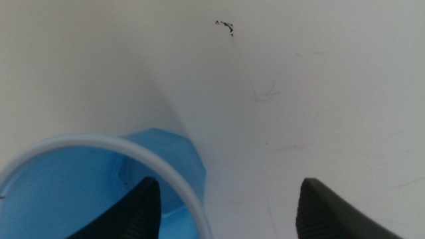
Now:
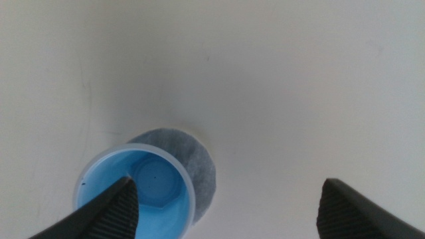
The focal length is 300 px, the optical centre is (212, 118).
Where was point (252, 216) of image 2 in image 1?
out of view
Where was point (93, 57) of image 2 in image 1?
out of view
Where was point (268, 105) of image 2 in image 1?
out of view
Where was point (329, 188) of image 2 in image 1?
on the gripper
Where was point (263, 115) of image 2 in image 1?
out of view
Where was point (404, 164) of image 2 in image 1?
out of view
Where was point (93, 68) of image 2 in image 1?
out of view
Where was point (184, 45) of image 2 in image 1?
out of view
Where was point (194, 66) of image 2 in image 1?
out of view
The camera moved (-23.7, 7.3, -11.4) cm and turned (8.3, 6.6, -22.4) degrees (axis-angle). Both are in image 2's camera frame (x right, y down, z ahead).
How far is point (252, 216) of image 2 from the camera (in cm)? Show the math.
In image 1: out of view, so can't triangulate
Depth by eye ~ 26.2 cm
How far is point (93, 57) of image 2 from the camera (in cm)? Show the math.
In image 1: out of view, so can't triangulate
Depth by eye ~ 26.6 cm
